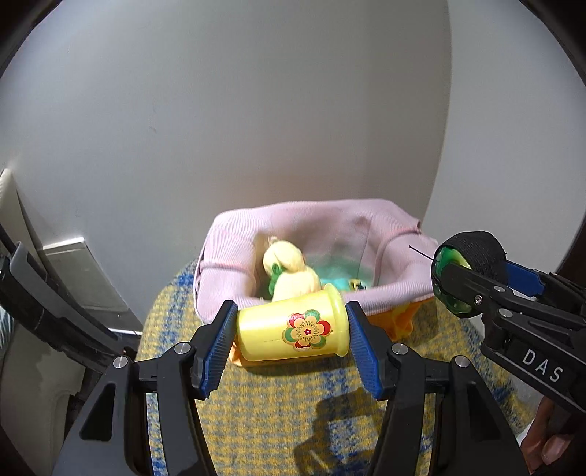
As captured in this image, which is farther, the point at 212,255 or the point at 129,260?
the point at 129,260

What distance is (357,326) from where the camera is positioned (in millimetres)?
89

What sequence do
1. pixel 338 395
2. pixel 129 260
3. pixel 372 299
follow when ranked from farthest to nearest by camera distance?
pixel 129 260 > pixel 338 395 > pixel 372 299

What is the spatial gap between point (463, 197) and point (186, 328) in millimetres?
617

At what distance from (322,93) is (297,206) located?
198 mm

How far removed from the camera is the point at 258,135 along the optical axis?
1.140ft

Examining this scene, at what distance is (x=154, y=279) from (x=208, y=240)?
1.137ft

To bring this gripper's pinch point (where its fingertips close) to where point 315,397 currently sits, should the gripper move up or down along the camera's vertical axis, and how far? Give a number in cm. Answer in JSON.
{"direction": "down", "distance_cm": 16.7}

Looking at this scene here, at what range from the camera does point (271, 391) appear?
26.8 cm

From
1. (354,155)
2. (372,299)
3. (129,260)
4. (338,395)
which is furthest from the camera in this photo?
(129,260)

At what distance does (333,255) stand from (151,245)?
40.0 centimetres

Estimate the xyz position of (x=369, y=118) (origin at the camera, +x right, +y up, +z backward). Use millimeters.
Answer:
(136, 221, -320)

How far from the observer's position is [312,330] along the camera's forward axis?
9.9 centimetres

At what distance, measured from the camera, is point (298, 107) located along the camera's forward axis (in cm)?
32.1

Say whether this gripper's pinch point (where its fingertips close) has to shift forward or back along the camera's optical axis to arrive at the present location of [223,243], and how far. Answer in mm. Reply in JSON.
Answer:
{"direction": "forward", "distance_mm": 151}

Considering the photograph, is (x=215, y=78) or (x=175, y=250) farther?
(x=175, y=250)

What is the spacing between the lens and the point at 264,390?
26.9 cm

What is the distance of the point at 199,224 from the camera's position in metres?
0.434

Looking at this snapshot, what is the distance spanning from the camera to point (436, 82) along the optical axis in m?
0.244

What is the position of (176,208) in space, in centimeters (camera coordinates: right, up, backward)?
(-22.6, 8.0, -40.4)

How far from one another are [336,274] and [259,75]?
0.366 meters

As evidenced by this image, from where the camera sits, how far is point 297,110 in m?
0.325

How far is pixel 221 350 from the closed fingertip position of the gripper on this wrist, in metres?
0.056

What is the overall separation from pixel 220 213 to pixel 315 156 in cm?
21.2

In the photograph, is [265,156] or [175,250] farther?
[175,250]

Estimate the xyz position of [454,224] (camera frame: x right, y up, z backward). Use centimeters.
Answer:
(38.3, 5.5, -41.8)

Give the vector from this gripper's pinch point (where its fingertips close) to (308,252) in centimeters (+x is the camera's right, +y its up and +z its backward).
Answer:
(3.0, 2.7, -23.2)
